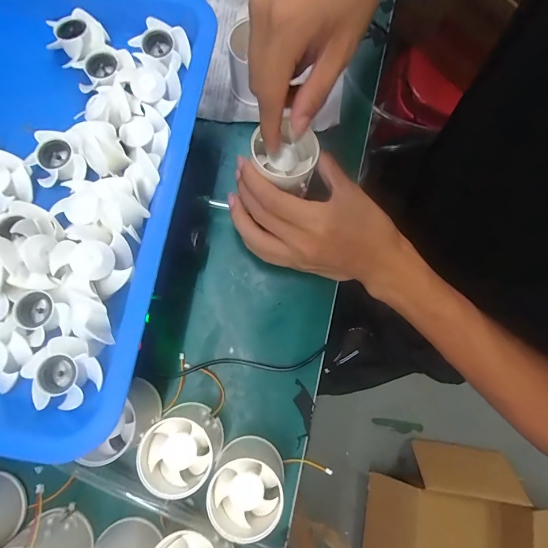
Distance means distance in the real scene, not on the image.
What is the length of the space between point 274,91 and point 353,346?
343mm

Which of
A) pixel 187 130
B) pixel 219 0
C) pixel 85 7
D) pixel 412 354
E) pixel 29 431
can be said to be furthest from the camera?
pixel 412 354

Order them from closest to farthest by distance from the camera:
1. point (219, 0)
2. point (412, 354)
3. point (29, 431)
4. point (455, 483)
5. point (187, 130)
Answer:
point (29, 431) → point (187, 130) → point (219, 0) → point (412, 354) → point (455, 483)

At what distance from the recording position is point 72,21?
0.858ft

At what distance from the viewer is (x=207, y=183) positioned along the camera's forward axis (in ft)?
1.037

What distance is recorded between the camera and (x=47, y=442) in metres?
0.194

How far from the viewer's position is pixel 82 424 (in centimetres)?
19.9

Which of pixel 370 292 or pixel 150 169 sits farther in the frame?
pixel 370 292

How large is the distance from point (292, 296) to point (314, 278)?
0.088 ft

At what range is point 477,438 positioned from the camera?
94.7cm

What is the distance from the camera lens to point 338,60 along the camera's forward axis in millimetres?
211

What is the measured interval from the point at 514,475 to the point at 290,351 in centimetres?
98.3

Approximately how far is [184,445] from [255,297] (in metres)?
0.130

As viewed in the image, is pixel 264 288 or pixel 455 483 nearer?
pixel 264 288

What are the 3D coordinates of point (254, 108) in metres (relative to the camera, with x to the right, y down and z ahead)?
(-0.020, -0.166, 0.342)

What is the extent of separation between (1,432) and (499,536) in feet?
4.104

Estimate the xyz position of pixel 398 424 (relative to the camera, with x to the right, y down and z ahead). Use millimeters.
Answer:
(355, 431, 980)

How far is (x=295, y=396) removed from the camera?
29.4 centimetres

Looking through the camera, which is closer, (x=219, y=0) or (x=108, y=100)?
(x=108, y=100)

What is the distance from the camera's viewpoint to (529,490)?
876 millimetres

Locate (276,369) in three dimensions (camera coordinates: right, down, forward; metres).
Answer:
(0.002, 0.083, 0.297)

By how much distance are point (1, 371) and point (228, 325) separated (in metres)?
0.159

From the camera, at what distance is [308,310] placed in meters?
0.311
